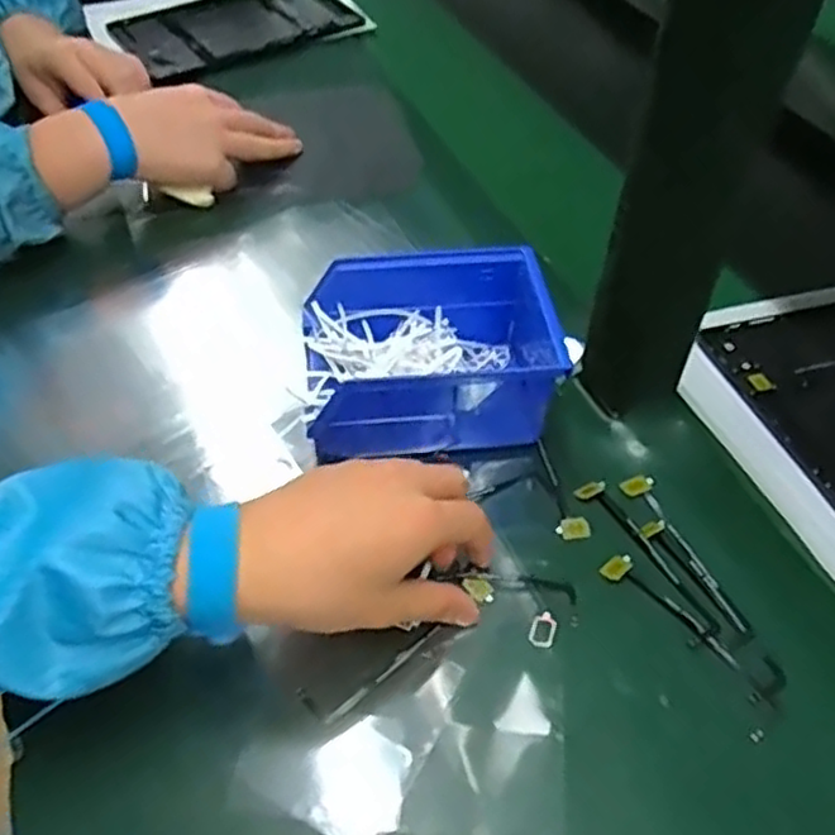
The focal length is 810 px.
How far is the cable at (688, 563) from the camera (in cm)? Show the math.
Edge pixels: (635, 476), (742, 635)
True size ≈ 10.0 cm
Size in the image = √((742 − 635)² + (635 − 476)²) = 192 px
Distance = focal length × true size ÷ size in the image = 810 × 10.0 ÷ 192 = 42.2 cm
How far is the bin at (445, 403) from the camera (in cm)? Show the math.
Edge pixels: (302, 330), (562, 330)
True size ≈ 15.2 cm
Size in the image = 562 − 302 = 260 px
Distance = focal length × true size ÷ size in the image = 810 × 15.2 ÷ 260 = 47.4 cm
